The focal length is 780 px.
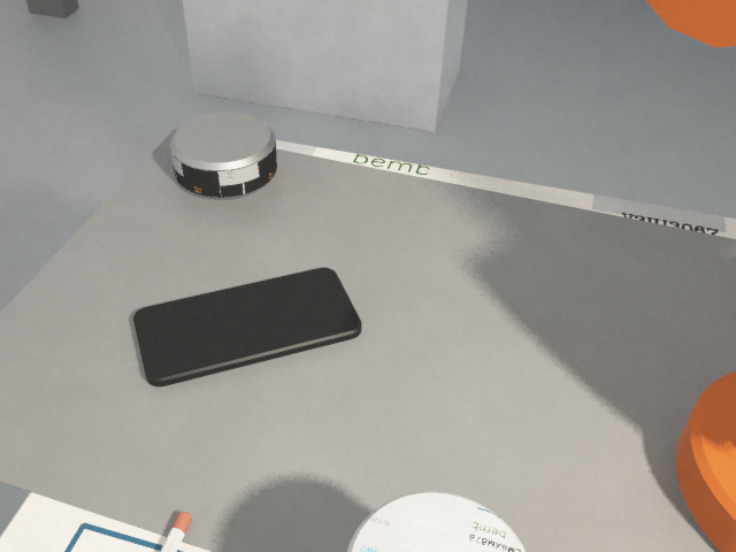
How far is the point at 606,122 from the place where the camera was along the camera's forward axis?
2.512 meters

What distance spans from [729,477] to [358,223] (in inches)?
12.36

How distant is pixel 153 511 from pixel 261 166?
295mm

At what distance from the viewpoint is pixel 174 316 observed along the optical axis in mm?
514

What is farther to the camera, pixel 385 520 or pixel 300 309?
pixel 300 309

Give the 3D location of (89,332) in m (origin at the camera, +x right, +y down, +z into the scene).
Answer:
(-0.184, 0.038, 0.512)

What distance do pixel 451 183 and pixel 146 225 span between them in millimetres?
248

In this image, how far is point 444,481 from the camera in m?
0.437

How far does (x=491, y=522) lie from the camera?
31.4cm

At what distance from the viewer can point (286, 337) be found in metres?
0.504

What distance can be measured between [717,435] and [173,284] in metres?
0.356

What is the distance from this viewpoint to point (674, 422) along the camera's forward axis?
0.473 m

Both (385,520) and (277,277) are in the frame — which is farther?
(277,277)

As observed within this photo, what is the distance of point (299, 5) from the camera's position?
89.75 inches

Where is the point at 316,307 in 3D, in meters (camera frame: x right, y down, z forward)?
(-0.034, 0.021, 0.525)

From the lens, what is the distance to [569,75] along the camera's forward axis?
2.742 metres

